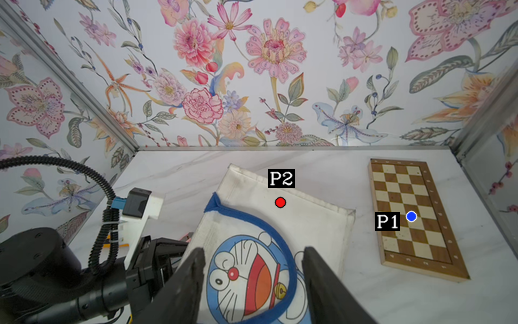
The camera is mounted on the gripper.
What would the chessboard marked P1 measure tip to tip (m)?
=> 0.242 m
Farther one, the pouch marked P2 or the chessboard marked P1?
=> The chessboard
